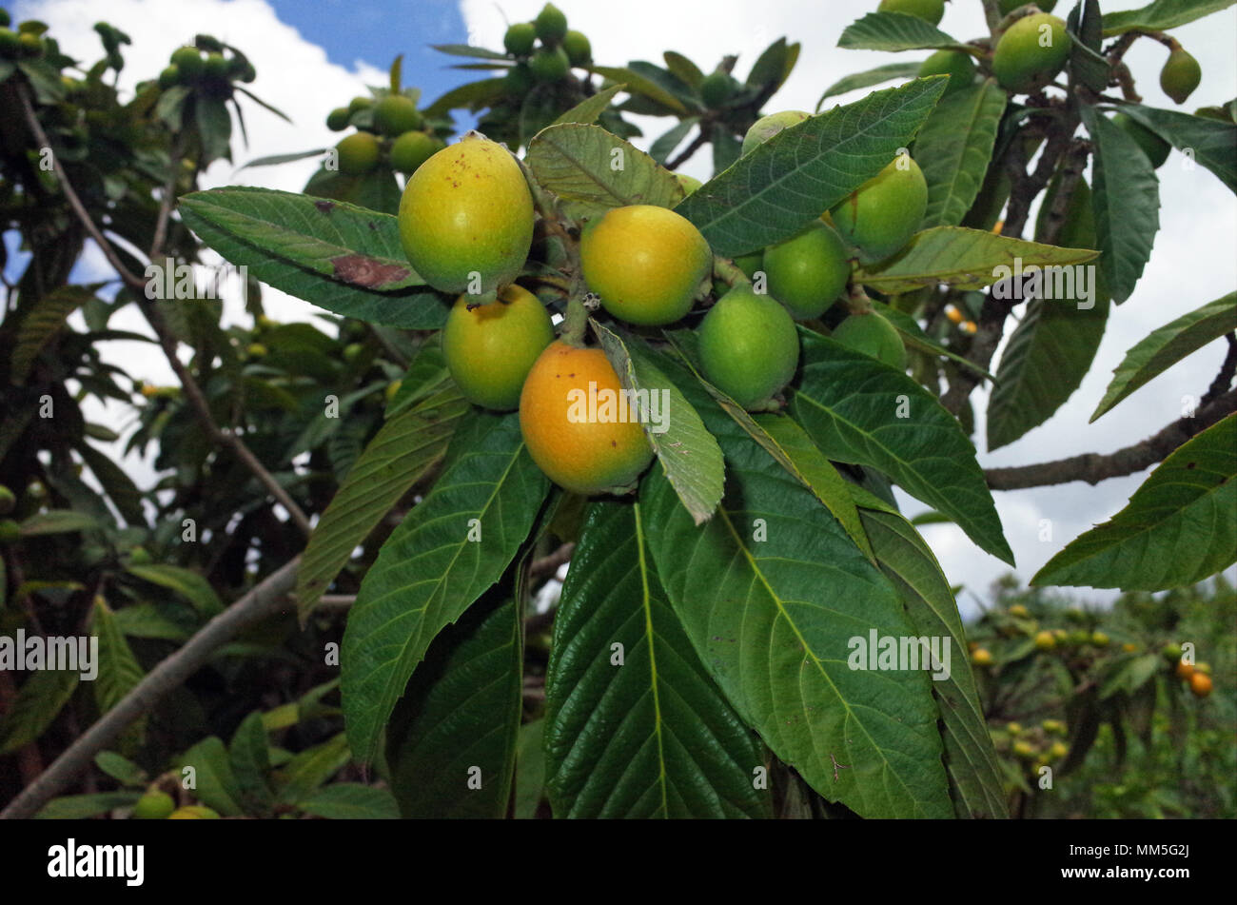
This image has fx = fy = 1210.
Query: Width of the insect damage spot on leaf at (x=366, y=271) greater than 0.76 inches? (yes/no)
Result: no
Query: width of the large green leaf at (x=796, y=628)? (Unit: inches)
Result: Close to 2.1 inches.
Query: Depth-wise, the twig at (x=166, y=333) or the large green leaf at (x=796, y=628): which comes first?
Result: The nearer one is the large green leaf.
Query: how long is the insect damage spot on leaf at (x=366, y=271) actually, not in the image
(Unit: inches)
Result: My estimate is 0.9 inches.
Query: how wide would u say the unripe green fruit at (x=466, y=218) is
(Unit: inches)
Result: 1.4 inches
